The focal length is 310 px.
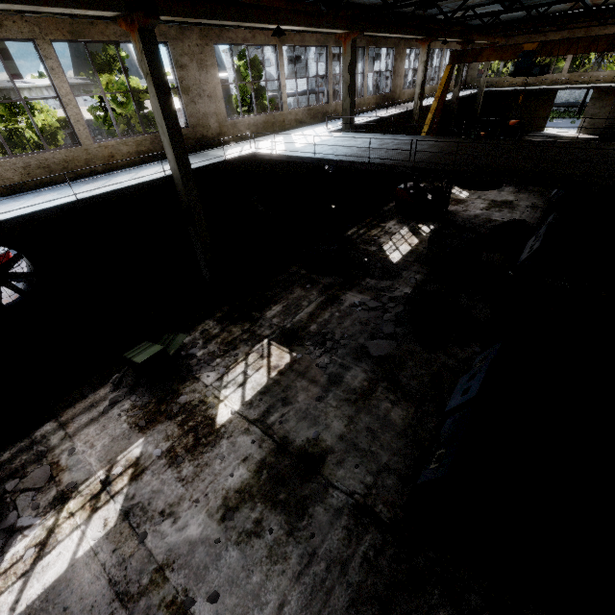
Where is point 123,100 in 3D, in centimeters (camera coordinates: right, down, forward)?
(-1378, -1551, 2303)

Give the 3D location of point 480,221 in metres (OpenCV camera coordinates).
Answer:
(8.65, -4.29, 15.34)

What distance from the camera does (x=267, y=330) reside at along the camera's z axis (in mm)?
9711

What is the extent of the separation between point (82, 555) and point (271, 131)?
17018 millimetres

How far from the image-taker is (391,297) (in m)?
10.7

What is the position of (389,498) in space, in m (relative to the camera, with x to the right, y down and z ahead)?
(1.51, 3.52, 5.67)

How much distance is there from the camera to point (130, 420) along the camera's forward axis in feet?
24.2

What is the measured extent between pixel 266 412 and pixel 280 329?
9.91 ft

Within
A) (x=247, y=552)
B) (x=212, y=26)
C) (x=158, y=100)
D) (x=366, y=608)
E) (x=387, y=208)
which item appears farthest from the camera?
(x=387, y=208)

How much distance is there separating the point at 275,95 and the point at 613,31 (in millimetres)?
32268

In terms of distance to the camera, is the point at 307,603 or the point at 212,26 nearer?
the point at 307,603

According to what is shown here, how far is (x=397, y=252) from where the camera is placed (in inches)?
524

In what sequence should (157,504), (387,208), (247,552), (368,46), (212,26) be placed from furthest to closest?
(368,46), (387,208), (212,26), (157,504), (247,552)

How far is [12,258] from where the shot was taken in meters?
9.57

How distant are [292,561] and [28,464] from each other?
6.05 m

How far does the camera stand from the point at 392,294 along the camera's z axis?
1082 centimetres

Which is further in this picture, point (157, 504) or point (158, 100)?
point (158, 100)

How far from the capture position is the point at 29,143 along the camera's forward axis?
21094 mm

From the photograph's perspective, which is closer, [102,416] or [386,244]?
[102,416]

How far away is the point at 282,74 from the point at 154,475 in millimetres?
17432

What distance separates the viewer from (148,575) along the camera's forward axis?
4992 mm

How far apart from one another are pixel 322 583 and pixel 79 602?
149 inches

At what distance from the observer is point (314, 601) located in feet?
15.2
